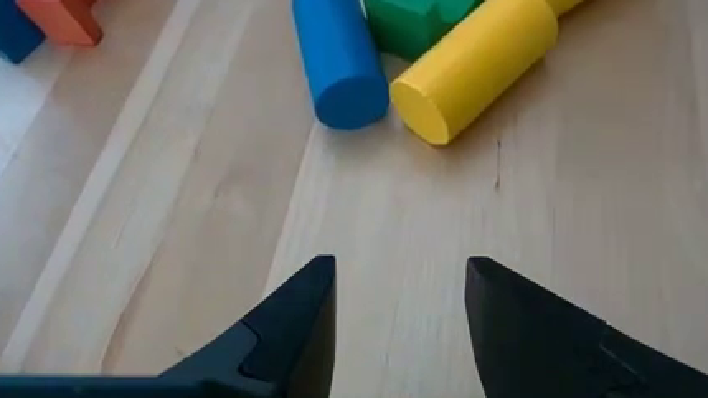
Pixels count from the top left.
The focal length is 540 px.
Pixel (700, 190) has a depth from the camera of 17 centimeters.
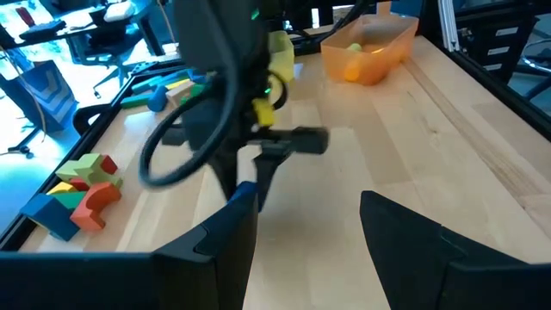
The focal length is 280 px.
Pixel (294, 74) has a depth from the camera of 58 centimeters.
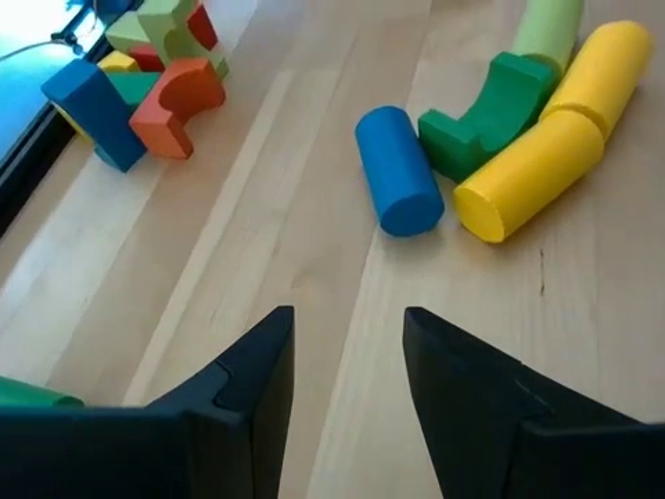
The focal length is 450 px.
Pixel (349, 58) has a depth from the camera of 30 centimeters.
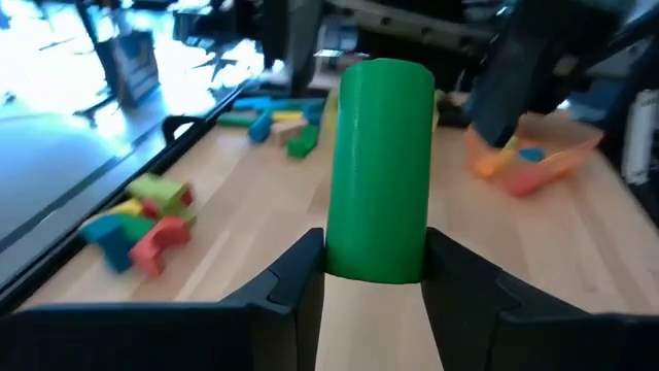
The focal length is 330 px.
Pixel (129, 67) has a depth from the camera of 246 centimeters.
